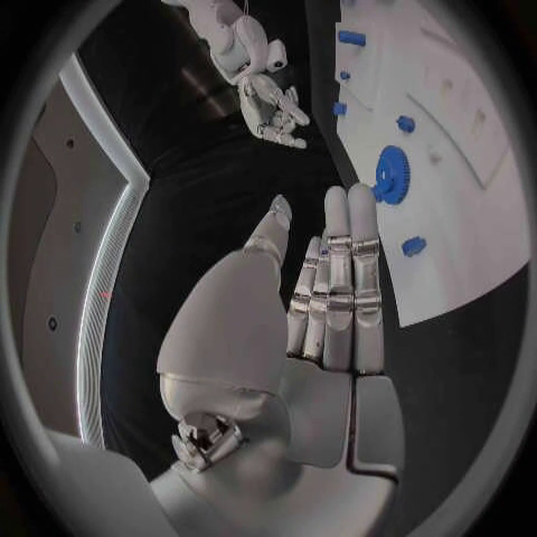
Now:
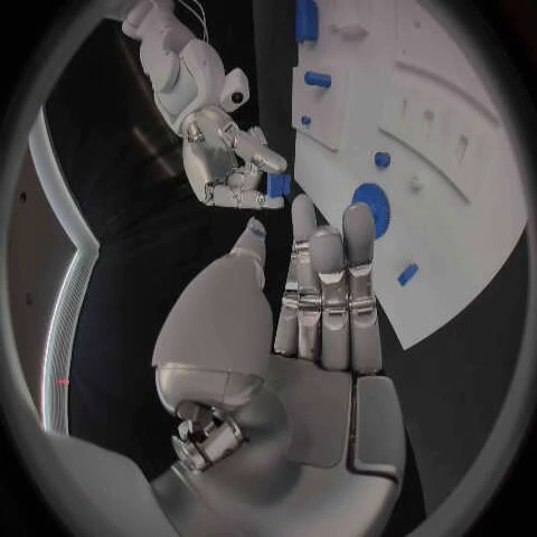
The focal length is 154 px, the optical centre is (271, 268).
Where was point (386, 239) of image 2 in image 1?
[403, 207]
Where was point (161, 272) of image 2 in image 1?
[207, 204]
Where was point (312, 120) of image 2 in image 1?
[351, 76]
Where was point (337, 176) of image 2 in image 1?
[370, 135]
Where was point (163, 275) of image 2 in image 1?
[208, 207]
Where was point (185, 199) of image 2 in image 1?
[234, 139]
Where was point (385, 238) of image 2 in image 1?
[402, 206]
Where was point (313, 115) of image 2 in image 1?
[352, 72]
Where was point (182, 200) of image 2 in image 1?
[232, 140]
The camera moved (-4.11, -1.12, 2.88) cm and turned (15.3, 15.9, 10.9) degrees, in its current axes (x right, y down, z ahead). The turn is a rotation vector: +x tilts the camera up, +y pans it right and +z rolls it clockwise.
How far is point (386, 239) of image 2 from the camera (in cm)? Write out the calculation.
Same point in image 1: (403, 207)
Lens distortion: too large to triangulate
Depth ≈ 15.9 cm
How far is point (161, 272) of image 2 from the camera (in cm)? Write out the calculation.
Same point in image 1: (207, 204)
Lens distortion: too large to triangulate
Depth ≈ 81.1 cm
